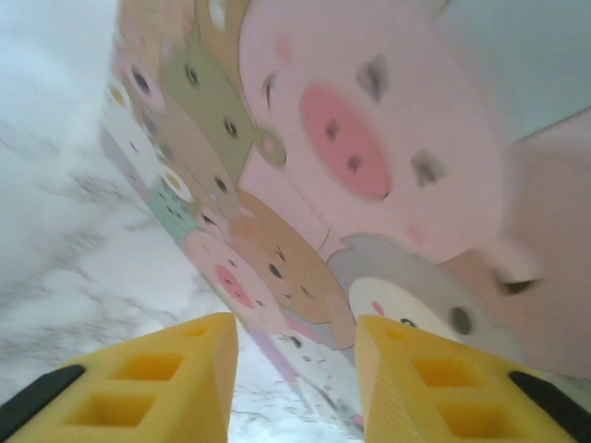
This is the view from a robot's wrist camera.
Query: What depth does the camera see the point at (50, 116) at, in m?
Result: 0.179 m
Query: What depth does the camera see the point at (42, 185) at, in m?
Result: 0.172 m
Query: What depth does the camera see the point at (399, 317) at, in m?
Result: 0.099 m
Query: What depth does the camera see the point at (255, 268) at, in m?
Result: 0.151 m
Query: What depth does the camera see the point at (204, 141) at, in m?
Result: 0.118 m
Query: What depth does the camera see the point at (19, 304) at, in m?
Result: 0.159 m
